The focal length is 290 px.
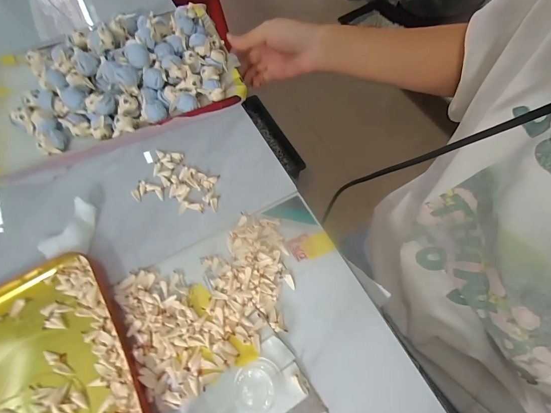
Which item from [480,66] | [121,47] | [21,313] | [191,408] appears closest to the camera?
[191,408]

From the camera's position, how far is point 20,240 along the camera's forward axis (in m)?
0.28

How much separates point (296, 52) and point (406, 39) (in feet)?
0.42

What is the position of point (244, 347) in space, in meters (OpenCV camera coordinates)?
(-0.026, 0.113, 0.232)

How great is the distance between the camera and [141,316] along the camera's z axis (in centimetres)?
24.3

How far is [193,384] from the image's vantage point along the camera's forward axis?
22.1 centimetres

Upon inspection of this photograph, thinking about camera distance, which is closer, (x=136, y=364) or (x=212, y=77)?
(x=136, y=364)

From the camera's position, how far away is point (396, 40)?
333 millimetres

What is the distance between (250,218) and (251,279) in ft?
0.19

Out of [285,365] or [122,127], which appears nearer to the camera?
[285,365]

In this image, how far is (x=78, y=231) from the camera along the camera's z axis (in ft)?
0.88

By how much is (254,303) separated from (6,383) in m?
0.21

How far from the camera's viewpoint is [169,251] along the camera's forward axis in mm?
271

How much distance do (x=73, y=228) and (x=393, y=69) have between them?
1.278ft

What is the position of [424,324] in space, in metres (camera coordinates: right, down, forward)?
(0.154, 0.122, 0.305)

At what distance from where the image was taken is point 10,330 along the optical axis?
24.5 cm

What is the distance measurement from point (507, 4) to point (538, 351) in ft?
0.91

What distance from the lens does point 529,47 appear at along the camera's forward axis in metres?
0.19

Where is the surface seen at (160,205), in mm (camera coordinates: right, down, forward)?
(-116, -1, 288)

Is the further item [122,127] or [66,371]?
[122,127]

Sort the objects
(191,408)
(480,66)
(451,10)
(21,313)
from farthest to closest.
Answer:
(451,10), (480,66), (21,313), (191,408)

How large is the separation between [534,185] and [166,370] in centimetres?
30.3

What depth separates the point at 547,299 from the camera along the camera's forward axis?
0.22 meters
